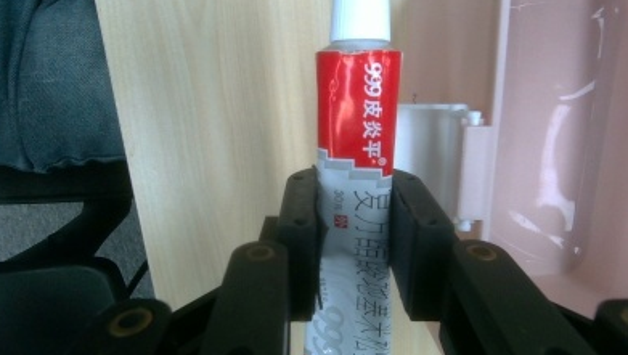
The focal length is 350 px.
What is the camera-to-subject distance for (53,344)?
0.845 feet

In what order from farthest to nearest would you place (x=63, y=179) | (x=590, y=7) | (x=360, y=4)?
(x=63, y=179) > (x=590, y=7) > (x=360, y=4)

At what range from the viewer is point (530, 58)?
0.746ft

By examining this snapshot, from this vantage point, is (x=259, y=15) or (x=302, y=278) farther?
(x=259, y=15)

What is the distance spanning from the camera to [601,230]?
0.802 feet

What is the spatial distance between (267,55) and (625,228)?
26.4cm

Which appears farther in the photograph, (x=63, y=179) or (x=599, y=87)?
(x=63, y=179)

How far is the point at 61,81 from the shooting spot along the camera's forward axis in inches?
10.85

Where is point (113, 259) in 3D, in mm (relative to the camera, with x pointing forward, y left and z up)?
(899, 514, -210)

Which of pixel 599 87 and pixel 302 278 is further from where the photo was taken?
pixel 599 87

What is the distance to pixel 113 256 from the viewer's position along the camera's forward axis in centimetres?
89.8

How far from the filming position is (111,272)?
0.849 feet

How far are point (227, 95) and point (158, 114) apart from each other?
48 millimetres

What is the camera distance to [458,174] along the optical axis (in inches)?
4.69

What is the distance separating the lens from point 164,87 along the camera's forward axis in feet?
0.755

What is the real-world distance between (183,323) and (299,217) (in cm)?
2.9

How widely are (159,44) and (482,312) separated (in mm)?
237

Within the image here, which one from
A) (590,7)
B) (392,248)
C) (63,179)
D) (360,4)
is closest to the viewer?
(360,4)

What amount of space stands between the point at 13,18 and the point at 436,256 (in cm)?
34.9

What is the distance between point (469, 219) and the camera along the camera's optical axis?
11.9 centimetres

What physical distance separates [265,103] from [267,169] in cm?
4.5

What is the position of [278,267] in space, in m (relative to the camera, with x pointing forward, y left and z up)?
(0.064, 0.006, -0.016)

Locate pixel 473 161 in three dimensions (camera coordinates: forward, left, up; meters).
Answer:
(0.115, -0.053, 0.005)
